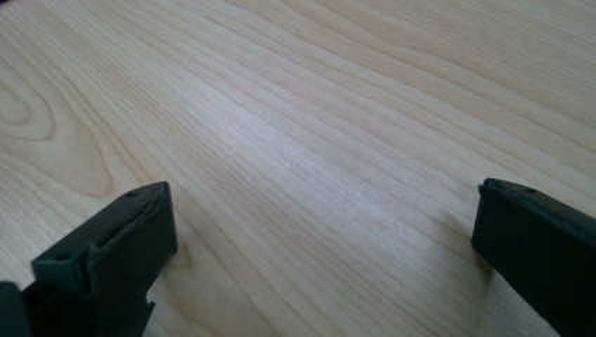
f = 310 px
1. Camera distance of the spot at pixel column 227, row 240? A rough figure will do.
Around 0.10 meters.
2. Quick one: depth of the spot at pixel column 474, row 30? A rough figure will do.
Its depth is about 0.14 meters.
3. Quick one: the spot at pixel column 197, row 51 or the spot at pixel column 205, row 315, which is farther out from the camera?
The spot at pixel column 197, row 51 is farther.
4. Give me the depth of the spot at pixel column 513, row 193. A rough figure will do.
Roughly 0.07 meters from the viewpoint.
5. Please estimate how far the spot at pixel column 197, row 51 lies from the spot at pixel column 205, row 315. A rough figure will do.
Roughly 0.11 meters in a straight line.
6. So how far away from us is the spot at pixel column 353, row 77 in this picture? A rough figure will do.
Close to 0.13 meters.
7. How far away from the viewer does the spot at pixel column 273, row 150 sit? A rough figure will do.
Estimated at 0.12 meters.
